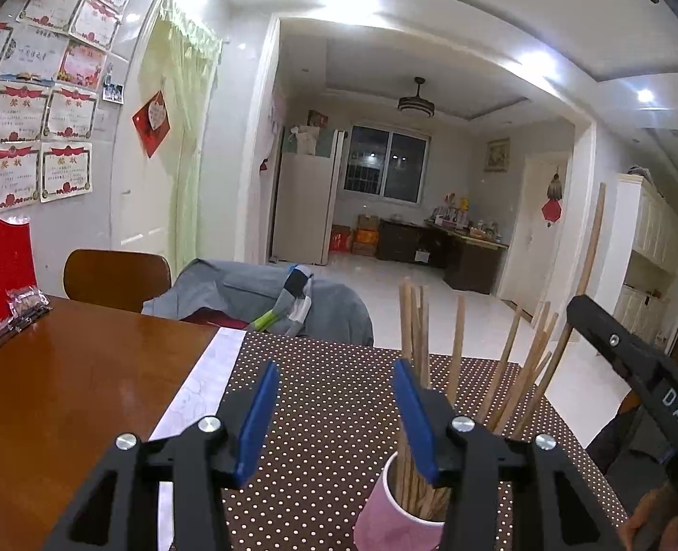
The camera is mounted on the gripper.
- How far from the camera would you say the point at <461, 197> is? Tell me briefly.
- Approximately 4.68 meters.
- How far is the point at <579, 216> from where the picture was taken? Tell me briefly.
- About 2.16 meters from the camera.
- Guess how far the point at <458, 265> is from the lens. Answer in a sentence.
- The camera is 3.57 meters from the point at <458, 265>.
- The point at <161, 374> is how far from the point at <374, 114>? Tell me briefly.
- Just about 4.86 meters.
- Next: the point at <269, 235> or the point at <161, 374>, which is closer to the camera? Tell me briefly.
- Should be the point at <161, 374>.
